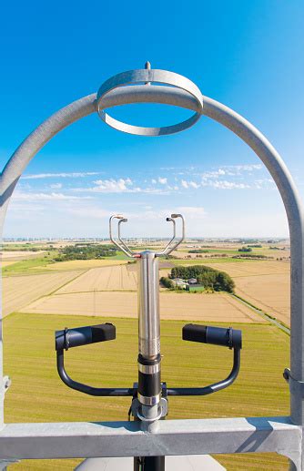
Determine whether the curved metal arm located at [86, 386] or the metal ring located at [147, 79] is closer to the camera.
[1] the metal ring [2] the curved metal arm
[1] the metal ring

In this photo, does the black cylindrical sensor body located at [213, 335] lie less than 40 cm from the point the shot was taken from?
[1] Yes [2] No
[2] No

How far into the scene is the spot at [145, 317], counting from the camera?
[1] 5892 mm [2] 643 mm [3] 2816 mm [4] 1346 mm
[2] 643 mm

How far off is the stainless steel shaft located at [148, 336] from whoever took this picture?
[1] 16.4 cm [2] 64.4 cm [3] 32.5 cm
[2] 64.4 cm

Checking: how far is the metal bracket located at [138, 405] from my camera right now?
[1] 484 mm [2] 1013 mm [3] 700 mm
[3] 700 mm

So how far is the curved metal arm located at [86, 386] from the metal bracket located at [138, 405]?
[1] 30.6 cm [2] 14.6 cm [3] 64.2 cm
[2] 14.6 cm

